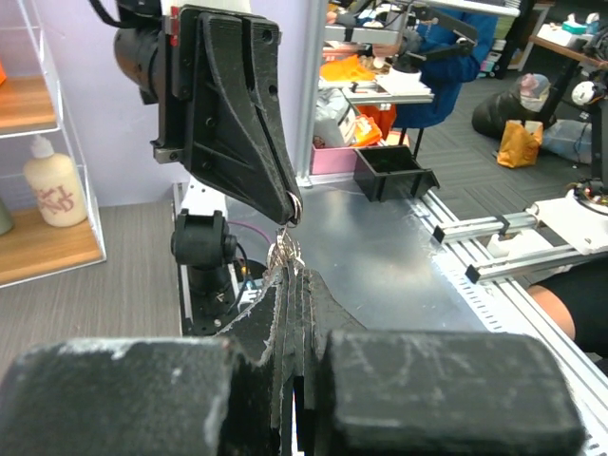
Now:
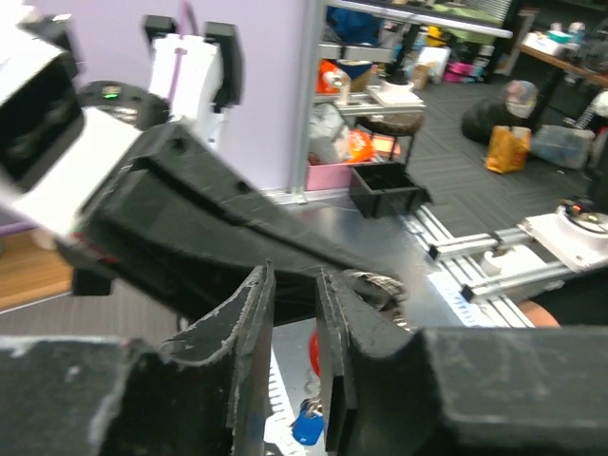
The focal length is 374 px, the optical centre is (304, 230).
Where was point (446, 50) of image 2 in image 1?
hidden
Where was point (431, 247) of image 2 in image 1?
[436, 229]
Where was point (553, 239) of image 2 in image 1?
[561, 223]
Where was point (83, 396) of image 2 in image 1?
on the gripper
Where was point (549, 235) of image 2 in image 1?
[558, 218]
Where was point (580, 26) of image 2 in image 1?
[594, 16]
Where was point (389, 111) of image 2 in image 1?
[398, 100]
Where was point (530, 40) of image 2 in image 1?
[544, 31]
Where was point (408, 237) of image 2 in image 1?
[414, 219]
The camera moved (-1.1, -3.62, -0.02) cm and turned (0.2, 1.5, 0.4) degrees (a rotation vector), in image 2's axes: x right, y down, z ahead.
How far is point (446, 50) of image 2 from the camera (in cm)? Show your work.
Match in image 1: hidden, so can't triangulate
Depth ≈ 409.7 cm
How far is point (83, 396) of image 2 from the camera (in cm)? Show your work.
Match in image 1: it moves with the camera, so can't triangulate
Depth ≈ 3.1 cm
